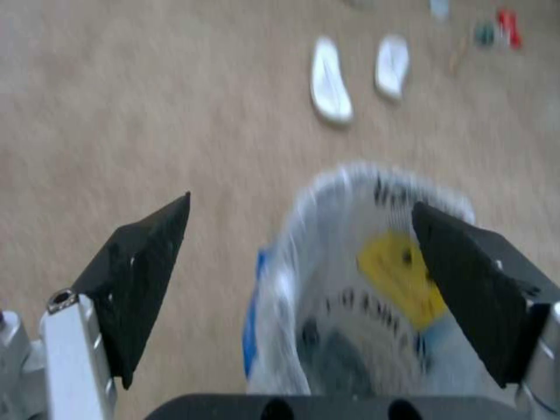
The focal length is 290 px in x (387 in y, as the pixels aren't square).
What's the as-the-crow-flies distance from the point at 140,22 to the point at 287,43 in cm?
34

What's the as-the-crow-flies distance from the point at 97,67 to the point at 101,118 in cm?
11

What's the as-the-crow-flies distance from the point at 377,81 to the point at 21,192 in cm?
73

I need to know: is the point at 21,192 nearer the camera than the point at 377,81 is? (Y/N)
Y

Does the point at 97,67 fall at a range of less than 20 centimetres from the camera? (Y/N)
N

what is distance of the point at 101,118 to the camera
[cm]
50

